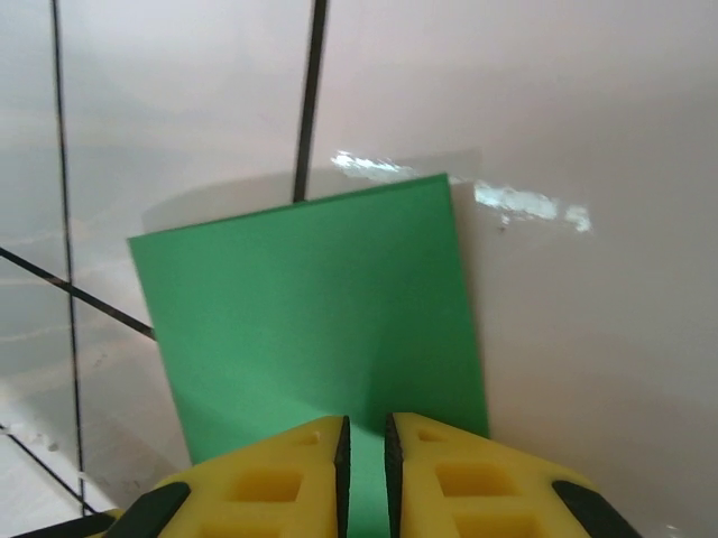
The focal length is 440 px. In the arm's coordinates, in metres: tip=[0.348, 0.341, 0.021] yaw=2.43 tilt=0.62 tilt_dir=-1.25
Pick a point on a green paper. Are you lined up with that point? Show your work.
Green paper: pixel (300, 313)
Spot straight below the gripper: (378, 427)
Error right in the image: about -0.018 m
Error up in the image: about 0.024 m
Image right, in the arm's axes = (cos(yaw), sin(yaw)) = (cos(2.43), sin(2.43)) = (-0.757, 0.653)
Image up, in the arm's axes = (-sin(yaw), cos(yaw)) = (-0.653, -0.757)
Move = error right * image right + error up * image up = -0.018 * (-0.757, 0.653) + 0.024 * (-0.653, -0.757) = (-0.002, -0.030) m
New position = tip + move = (0.348, 0.341) + (-0.002, -0.030) = (0.346, 0.311) m
Distance to move = sqrt((-0.002)^2 + (-0.030)^2) = 0.030 m
Lined up (within 0.02 m)? 0.030 >= 0.02, so no
